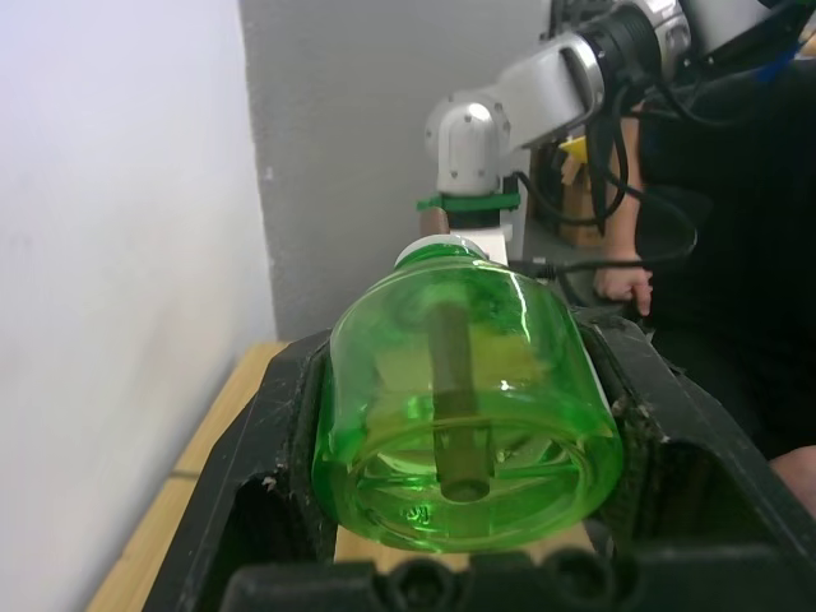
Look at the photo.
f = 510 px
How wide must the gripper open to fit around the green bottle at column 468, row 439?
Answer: Approx. 0.041 metres.
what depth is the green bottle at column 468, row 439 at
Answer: Approx. 0.067 metres.
